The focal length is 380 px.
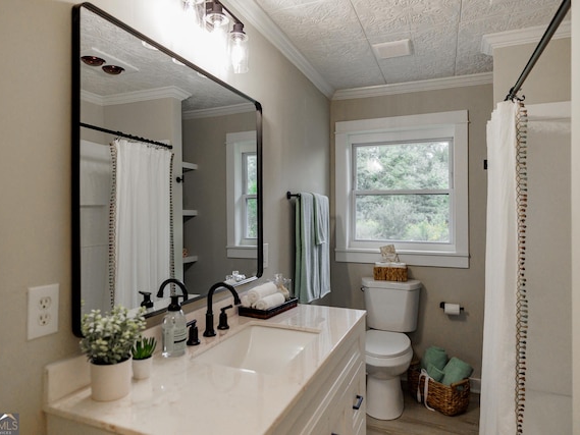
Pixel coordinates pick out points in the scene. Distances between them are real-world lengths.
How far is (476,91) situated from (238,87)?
2.04m

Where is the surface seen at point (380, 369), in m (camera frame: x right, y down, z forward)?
(0.59, 0.98, 2.51)

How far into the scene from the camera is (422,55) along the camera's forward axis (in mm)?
2582

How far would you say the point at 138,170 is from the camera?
4.19 ft

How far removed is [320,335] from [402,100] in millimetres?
2365

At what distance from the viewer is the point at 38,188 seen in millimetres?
938

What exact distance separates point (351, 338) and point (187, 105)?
3.81 feet

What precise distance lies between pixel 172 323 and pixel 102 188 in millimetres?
469

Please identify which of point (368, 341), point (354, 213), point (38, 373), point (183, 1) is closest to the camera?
point (38, 373)

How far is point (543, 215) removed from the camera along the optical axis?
234 cm

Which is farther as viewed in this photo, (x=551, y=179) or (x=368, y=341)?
(x=368, y=341)

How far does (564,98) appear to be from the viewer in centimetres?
224

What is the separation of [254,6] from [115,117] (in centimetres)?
112

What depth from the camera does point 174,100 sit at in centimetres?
147

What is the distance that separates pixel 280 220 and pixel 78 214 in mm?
1398

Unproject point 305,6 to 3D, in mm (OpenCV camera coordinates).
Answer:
(77, -1067, 1948)

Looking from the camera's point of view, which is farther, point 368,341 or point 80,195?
point 368,341

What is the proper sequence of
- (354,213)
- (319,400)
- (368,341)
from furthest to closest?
(354,213) > (368,341) > (319,400)

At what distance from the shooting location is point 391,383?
262 centimetres

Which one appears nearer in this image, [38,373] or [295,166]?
[38,373]

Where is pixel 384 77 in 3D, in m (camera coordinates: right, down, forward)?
(0.73, -1.08, 2.99)

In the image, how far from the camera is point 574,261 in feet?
3.48

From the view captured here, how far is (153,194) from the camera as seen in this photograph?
53.4 inches
